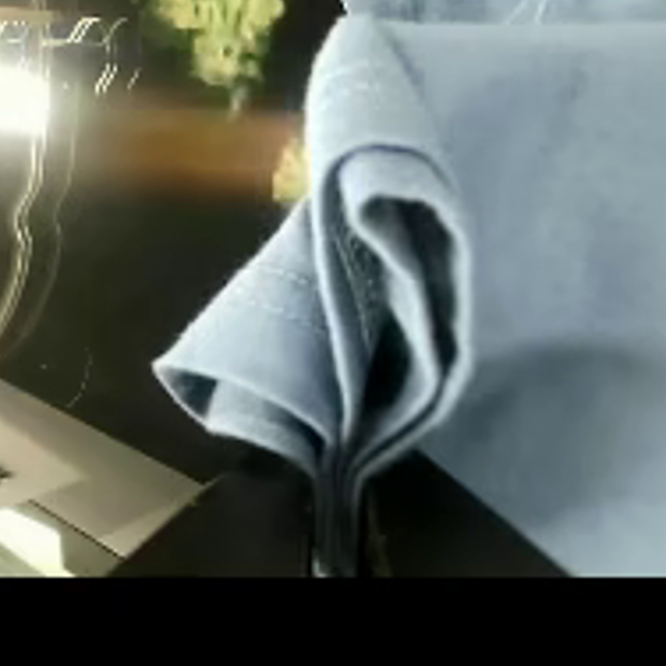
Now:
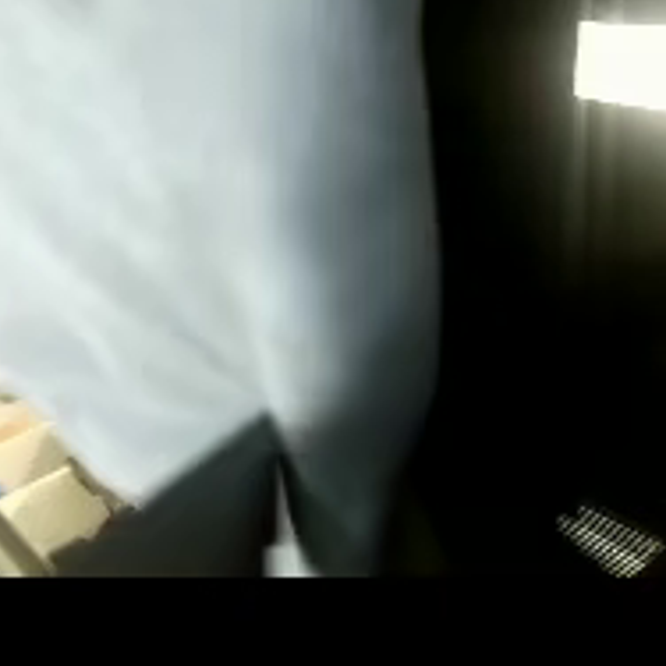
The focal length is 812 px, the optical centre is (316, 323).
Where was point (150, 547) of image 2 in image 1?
on the gripper
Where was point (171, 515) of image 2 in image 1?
on the gripper
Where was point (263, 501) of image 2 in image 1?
on the gripper
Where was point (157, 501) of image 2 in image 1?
on the gripper
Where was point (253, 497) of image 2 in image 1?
on the gripper
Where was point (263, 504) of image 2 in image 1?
on the gripper
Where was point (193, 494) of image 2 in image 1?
on the gripper
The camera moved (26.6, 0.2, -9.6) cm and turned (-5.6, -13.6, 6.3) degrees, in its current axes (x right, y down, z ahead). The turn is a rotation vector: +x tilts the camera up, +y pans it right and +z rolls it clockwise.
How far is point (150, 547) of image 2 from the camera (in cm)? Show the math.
Match in image 1: it moves with the camera, so can't triangulate
Depth by eye ≈ 10.5 cm
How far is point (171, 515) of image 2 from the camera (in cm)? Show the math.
Match in image 1: it moves with the camera, so can't triangulate
Depth by eye ≈ 11.4 cm
